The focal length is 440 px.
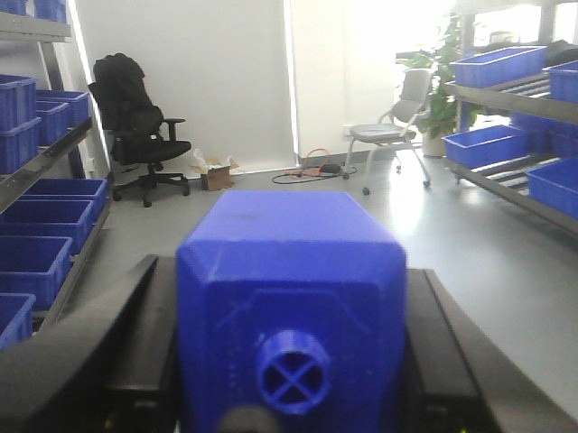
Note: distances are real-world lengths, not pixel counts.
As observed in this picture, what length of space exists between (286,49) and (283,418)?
12.860 feet

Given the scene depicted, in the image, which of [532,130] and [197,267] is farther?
[532,130]

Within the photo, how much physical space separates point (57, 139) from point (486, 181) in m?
2.387

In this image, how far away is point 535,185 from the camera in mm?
2320

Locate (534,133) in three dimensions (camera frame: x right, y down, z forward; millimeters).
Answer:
(1650, -409, 2926)

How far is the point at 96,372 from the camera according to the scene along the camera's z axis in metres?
0.070

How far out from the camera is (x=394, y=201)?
3.080 m

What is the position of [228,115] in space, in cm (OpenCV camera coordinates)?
(-44.1, -69.9, 384.7)

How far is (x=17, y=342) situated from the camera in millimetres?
1302

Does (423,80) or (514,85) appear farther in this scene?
(423,80)

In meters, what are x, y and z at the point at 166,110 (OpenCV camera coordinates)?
(-0.957, -0.729, 3.767)

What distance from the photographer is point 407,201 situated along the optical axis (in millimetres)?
3060

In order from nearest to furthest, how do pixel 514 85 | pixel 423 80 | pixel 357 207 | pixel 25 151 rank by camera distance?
pixel 357 207
pixel 25 151
pixel 514 85
pixel 423 80

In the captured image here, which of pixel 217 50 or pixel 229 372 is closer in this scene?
pixel 229 372

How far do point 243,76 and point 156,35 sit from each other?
2.472 ft

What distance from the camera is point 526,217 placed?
2667 millimetres

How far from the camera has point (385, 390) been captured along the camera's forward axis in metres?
0.077

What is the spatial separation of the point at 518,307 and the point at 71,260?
1939mm

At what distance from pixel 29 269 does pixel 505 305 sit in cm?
199.4

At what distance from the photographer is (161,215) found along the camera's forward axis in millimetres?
3163

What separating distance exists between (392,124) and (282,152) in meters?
1.034

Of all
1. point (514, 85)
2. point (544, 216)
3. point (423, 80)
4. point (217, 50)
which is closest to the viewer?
point (544, 216)

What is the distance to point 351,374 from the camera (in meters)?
0.075
